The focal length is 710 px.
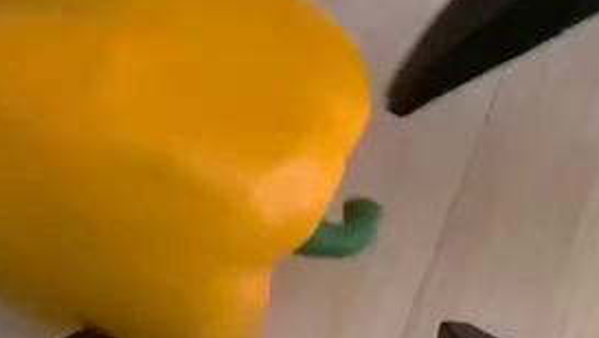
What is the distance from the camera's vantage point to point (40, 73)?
0.095m

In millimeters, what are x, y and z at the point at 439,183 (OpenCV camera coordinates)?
(33, 4, 178)

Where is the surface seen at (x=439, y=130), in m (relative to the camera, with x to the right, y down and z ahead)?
(0.034, -0.009, 0.184)

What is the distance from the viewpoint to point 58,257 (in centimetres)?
10.1

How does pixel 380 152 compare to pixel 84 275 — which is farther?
pixel 380 152

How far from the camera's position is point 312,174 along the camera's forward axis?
102 mm

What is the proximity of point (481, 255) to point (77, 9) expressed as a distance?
111 mm

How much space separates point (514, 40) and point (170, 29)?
0.235 ft

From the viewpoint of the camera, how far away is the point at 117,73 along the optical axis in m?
0.096

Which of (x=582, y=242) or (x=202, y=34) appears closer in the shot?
(x=202, y=34)

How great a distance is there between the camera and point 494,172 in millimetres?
182

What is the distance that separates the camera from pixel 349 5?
7.70 inches

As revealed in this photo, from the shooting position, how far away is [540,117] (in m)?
0.190

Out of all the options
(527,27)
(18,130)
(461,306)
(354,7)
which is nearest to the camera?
(18,130)

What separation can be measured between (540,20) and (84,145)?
88mm

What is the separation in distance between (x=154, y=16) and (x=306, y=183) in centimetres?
3.2

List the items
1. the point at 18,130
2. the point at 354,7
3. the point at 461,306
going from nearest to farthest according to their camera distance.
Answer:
the point at 18,130 < the point at 461,306 < the point at 354,7

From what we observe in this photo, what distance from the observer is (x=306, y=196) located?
0.102 m

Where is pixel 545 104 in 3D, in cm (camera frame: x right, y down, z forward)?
(6.0, -1.5, 19.1)

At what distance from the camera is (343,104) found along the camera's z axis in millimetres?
108

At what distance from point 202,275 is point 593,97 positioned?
0.433 feet

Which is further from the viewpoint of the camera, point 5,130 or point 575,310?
point 575,310
